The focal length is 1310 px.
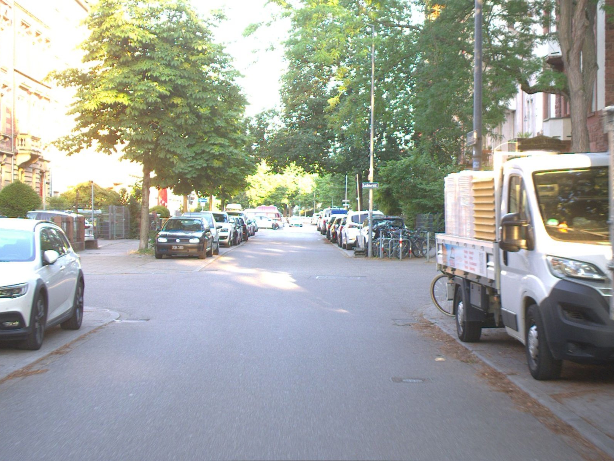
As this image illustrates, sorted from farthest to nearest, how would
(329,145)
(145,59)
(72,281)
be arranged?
1. (329,145)
2. (145,59)
3. (72,281)

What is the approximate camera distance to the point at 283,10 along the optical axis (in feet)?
131

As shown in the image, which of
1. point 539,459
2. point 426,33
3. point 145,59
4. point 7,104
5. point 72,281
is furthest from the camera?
point 7,104

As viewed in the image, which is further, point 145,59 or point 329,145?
point 329,145

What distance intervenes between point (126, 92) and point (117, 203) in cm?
2576

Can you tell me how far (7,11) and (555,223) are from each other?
56494 millimetres

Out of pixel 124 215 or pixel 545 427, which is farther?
pixel 124 215

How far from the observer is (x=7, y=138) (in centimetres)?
6553

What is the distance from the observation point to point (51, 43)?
77.8m

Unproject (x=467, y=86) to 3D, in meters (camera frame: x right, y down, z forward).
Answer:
(5.47, -4.86, 44.85)

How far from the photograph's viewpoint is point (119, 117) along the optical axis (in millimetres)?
45656

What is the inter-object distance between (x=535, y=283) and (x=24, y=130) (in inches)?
2374

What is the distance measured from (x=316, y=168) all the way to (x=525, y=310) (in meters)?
59.9

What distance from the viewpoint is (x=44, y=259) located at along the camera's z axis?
1577 cm

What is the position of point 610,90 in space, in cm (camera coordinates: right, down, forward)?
(1189, -544, 5151)

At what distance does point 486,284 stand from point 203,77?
3302 cm

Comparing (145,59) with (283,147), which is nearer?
(145,59)

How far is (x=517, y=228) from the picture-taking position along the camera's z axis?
12.5 metres

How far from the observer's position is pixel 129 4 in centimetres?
4632

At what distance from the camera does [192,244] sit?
44.3 meters

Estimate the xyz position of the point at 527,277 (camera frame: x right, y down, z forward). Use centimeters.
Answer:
(217, 47, 1296)

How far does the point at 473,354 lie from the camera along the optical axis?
49.3ft

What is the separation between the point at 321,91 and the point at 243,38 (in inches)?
1380
